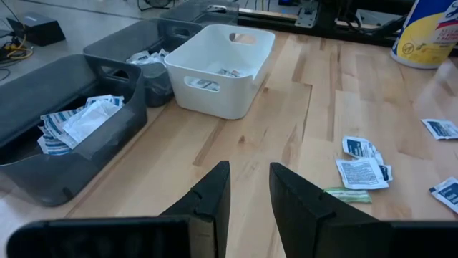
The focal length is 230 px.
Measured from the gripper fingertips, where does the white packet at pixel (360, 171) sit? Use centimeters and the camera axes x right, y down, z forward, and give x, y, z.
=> (15.6, 3.3, 18.6)
